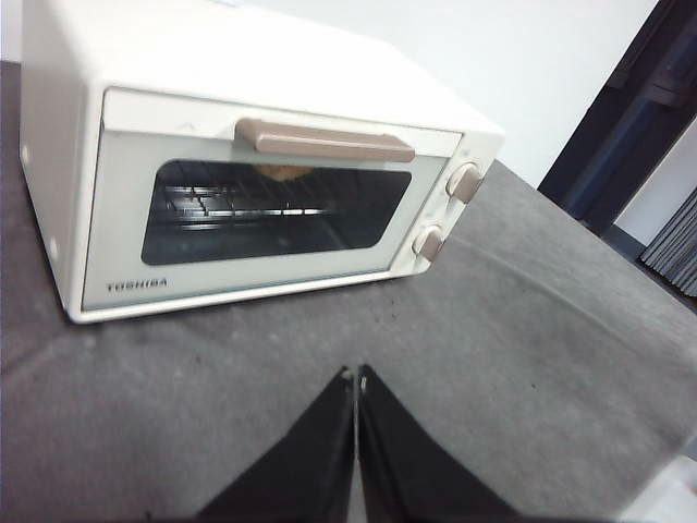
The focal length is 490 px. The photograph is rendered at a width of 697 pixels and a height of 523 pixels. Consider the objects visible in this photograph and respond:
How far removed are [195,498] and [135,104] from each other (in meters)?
0.23

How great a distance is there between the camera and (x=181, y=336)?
1.309 feet

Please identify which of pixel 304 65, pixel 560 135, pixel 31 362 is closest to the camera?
pixel 31 362

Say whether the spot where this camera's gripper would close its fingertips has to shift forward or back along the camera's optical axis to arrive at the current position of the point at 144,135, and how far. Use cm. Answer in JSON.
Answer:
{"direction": "forward", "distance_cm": 15.5}

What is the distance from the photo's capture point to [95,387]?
337mm

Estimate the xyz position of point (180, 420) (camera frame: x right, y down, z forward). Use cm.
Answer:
(-12.2, 10.9, 34.3)

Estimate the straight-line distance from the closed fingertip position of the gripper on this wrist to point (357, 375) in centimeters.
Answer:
1.1

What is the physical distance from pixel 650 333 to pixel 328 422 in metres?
0.80

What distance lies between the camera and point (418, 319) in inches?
21.36

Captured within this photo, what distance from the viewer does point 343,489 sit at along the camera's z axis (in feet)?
0.32

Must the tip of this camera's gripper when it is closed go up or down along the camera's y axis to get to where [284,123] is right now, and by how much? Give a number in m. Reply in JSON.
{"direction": "up", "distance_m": 0.119}

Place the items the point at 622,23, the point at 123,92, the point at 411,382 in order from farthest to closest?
1. the point at 622,23
2. the point at 411,382
3. the point at 123,92

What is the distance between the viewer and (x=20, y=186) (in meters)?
0.46

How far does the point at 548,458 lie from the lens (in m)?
0.46

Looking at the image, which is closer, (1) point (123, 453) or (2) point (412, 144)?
(1) point (123, 453)

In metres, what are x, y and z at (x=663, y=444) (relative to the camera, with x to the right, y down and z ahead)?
(0.336, 0.200, 0.544)

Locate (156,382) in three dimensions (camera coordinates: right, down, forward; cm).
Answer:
(-14.4, 8.7, 35.7)

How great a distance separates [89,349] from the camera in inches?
14.08

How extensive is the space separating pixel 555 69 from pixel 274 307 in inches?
45.64

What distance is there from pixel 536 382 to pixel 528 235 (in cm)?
38.0

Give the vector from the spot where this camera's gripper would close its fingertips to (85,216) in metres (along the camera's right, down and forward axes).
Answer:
(-0.160, -0.056, 0.168)

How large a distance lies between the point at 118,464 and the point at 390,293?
32.7cm

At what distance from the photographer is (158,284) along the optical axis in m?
0.36

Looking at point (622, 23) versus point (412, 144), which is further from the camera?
point (622, 23)

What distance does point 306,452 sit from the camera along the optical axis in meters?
0.08

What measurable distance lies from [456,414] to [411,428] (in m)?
0.39
